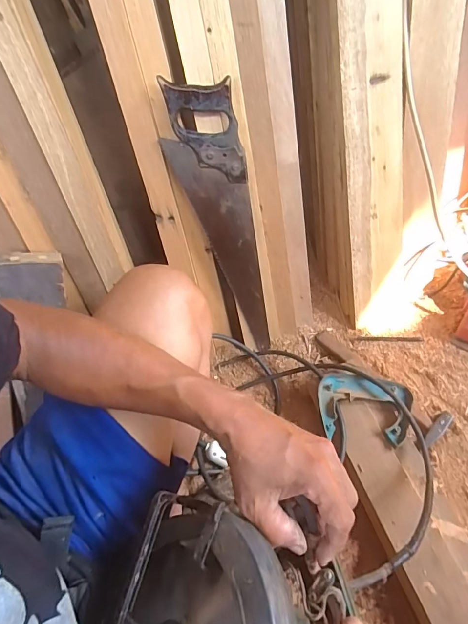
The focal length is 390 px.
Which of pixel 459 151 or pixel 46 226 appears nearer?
pixel 46 226

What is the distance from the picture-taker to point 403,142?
0.644m

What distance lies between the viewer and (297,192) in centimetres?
64.2

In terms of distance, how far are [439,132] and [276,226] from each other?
1.125ft

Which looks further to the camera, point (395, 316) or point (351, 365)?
point (395, 316)

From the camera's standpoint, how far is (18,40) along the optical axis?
41.4 centimetres

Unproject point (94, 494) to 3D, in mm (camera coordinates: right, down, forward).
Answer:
(-136, 182, 420)

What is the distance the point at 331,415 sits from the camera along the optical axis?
24.88 inches

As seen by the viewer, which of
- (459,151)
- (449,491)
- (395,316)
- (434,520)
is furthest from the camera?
(459,151)

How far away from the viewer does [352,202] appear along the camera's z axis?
26.31 inches

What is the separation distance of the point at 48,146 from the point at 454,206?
90.8 cm

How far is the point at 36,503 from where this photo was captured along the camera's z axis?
42.5 centimetres

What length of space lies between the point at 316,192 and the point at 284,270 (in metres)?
0.239

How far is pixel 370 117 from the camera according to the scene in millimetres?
611

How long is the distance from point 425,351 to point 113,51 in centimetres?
71.5

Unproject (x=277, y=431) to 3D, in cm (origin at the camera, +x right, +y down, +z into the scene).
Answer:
(4.1, 10.4, 34.5)

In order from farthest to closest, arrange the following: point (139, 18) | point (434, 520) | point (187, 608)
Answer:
point (434, 520) → point (139, 18) → point (187, 608)

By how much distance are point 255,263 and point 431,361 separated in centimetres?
39.7

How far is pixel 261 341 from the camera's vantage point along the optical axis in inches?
30.48

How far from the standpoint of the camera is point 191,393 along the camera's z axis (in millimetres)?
360

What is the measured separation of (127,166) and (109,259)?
31.5cm

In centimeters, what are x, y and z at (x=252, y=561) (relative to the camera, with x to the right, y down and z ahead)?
(1.7, 18.3, 29.8)

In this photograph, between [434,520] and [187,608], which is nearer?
[187,608]
